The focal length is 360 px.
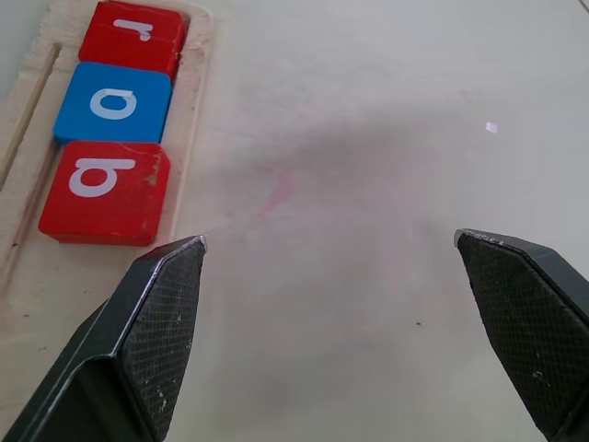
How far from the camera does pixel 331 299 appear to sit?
0.368 feet

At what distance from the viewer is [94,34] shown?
0.126 meters

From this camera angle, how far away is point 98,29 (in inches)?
5.01

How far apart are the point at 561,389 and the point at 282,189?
89 mm

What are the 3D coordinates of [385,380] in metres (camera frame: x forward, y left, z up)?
(0.103, -0.027, -0.046)

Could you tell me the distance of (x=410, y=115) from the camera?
5.75 inches

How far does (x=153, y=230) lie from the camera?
10.4 cm

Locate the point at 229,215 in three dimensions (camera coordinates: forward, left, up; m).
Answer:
(0.117, 0.019, 0.001)

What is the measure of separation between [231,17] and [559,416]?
0.162 meters

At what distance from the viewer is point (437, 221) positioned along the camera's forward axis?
12.6 cm

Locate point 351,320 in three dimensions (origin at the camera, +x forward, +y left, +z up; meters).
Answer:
(0.110, -0.019, -0.031)

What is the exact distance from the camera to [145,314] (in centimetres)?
6.4

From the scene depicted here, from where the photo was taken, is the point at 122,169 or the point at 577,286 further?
the point at 122,169

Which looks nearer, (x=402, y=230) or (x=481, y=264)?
(x=481, y=264)

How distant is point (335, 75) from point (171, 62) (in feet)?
0.211

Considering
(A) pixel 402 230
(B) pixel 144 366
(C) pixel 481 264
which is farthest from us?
(A) pixel 402 230

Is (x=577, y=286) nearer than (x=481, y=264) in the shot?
Yes

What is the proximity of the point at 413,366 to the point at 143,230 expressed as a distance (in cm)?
8.6

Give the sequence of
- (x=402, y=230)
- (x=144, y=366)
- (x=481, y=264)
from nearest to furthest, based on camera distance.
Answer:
1. (x=144, y=366)
2. (x=481, y=264)
3. (x=402, y=230)

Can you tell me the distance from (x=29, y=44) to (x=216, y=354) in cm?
12.6

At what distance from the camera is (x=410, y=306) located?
11.2 cm

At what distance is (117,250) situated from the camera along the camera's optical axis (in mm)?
103

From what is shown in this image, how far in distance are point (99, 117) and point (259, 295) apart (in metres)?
0.075
